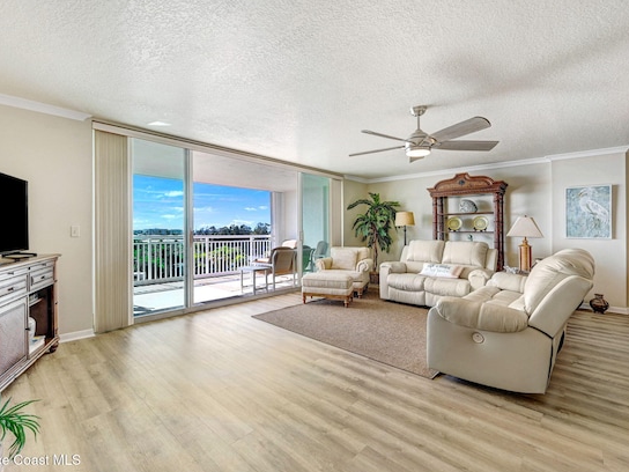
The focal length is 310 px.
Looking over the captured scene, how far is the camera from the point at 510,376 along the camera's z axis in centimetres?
225

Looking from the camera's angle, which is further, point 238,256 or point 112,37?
point 238,256

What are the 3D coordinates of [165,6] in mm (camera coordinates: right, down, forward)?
(-822, -1260, 1635)

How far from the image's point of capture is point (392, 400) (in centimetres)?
214

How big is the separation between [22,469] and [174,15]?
2497 millimetres

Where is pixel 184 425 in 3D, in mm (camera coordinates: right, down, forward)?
(-784, 1131, 1785)

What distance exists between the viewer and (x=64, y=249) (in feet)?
9.85

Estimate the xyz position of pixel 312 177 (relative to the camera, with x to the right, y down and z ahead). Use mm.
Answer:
(-66, -1198, 6341)

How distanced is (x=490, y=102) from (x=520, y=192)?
3.25m

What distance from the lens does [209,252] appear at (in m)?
7.41

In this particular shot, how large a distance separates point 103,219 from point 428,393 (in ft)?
11.9

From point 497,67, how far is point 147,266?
4.90 m

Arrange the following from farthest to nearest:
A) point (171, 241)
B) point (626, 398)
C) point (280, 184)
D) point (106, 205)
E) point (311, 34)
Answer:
point (280, 184), point (171, 241), point (106, 205), point (626, 398), point (311, 34)

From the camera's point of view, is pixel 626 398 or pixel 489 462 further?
pixel 626 398

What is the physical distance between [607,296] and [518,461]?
4.46m

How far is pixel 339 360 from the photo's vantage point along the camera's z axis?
9.13 feet

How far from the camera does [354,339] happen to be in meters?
3.29

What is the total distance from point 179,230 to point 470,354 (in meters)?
3.62

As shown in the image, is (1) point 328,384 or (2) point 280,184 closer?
(1) point 328,384

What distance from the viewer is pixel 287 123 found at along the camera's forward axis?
3.48 meters

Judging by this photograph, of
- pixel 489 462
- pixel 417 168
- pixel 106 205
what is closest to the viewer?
pixel 489 462

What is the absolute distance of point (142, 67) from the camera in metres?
2.23

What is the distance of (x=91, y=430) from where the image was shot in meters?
1.69
